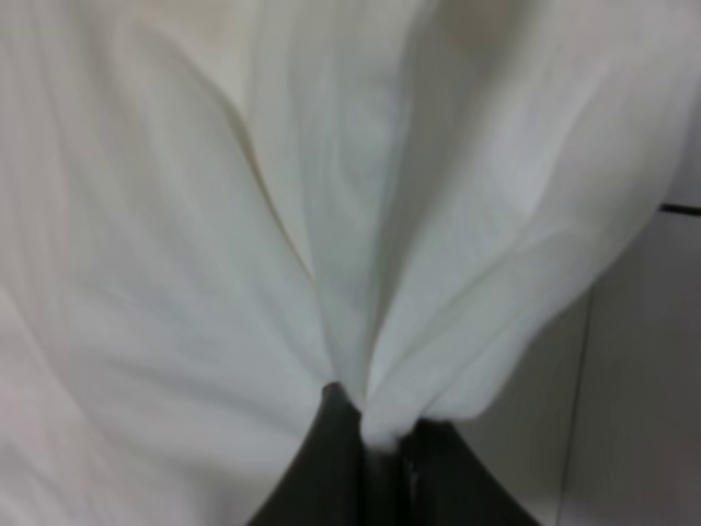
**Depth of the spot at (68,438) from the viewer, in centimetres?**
Maybe 29.9 cm.

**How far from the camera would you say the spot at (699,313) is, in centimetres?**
Its depth is about 25.1 cm.

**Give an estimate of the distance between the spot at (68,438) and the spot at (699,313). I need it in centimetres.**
roughly 26.8 cm

